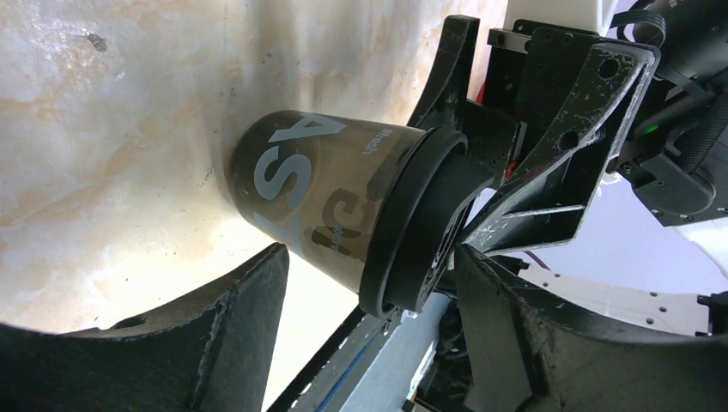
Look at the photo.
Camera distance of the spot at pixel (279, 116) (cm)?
~18.8 centimeters.
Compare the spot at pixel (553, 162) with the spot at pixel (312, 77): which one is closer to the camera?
The spot at pixel (553, 162).
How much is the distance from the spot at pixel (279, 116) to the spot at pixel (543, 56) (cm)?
~14.2 centimeters.
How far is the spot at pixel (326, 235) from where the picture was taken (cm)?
~14.8 centimeters.
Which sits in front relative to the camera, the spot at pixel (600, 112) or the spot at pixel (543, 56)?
The spot at pixel (600, 112).
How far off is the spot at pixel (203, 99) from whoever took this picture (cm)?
~16.1 centimeters.
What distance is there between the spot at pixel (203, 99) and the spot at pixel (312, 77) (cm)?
~7.5 centimeters.
